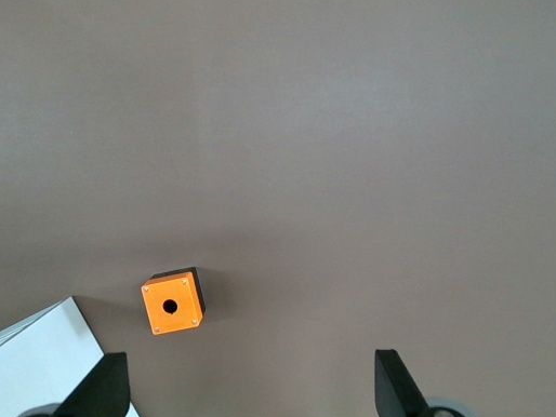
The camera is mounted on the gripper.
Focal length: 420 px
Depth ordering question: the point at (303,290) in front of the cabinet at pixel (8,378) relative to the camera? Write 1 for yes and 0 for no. 0
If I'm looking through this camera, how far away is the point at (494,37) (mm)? 624 mm.
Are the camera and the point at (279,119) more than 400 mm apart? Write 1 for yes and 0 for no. 1
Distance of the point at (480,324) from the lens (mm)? 687 mm.
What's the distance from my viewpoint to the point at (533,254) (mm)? 670 mm.
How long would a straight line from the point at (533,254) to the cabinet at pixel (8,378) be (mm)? 759 mm.
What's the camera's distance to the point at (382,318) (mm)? 687 mm.
